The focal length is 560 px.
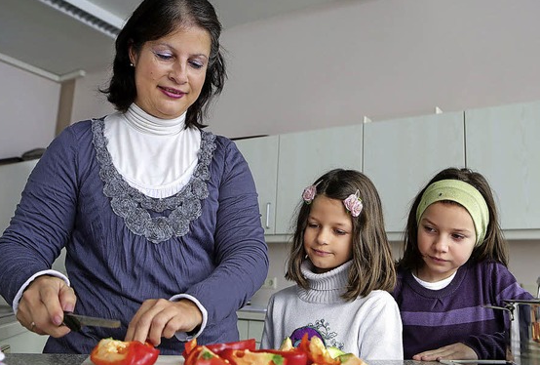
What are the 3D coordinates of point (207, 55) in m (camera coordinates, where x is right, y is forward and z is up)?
(-0.11, 1.02, 0.23)

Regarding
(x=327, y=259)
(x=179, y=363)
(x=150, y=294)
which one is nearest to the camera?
(x=179, y=363)

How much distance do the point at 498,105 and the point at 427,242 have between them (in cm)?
142

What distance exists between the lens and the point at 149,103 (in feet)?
3.31

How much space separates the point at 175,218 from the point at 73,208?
0.18 meters

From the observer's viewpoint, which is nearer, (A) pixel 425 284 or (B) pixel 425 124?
(A) pixel 425 284

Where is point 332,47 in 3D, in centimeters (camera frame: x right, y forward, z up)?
(37, 329, 79)

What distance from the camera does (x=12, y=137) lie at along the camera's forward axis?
4229 millimetres

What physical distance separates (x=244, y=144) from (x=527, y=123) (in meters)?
1.45

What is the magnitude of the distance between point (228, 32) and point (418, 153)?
1825 mm

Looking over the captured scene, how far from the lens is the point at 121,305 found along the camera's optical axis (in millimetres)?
905

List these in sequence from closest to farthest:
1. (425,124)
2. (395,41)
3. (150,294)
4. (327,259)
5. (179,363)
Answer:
(179,363)
(150,294)
(327,259)
(425,124)
(395,41)

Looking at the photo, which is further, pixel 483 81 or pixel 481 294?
pixel 483 81

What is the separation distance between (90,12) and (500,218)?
2.60m

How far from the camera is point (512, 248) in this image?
99.6 inches

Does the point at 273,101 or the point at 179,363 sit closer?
the point at 179,363

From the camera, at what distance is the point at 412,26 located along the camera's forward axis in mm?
2999

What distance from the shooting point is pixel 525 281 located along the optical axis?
2.48 m

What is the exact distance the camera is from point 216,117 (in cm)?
370

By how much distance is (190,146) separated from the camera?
105cm

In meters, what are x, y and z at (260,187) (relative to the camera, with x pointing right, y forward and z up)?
(-0.05, 3.02, -0.03)

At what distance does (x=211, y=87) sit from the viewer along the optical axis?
115cm

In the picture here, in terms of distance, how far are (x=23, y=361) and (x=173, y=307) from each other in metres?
0.20
